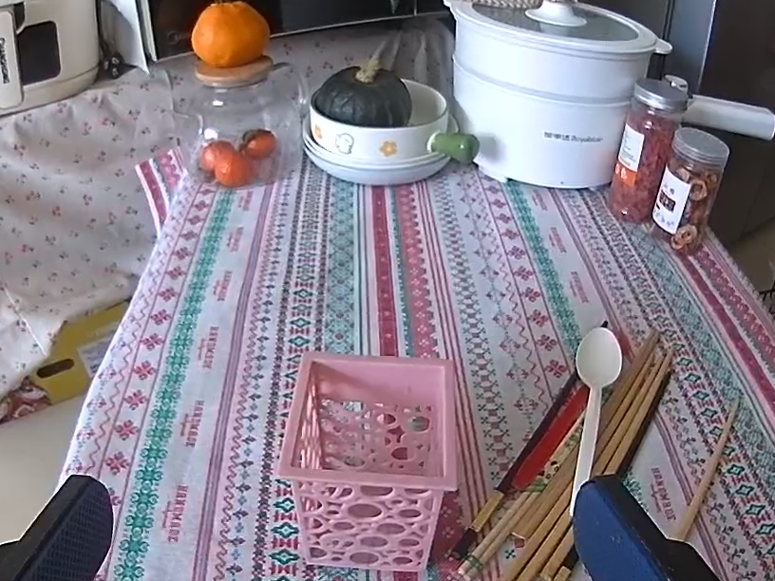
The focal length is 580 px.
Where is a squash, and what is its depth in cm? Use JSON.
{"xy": [366, 94], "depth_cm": 57.8}
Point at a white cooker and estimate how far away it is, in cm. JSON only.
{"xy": [545, 81], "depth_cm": 52.2}
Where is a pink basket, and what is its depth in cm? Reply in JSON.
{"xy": [350, 492], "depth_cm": 25.8}
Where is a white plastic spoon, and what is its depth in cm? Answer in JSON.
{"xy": [598, 359], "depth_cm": 40.8}
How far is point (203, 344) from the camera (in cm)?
45.0
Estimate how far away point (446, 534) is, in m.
0.327
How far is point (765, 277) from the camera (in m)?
1.011
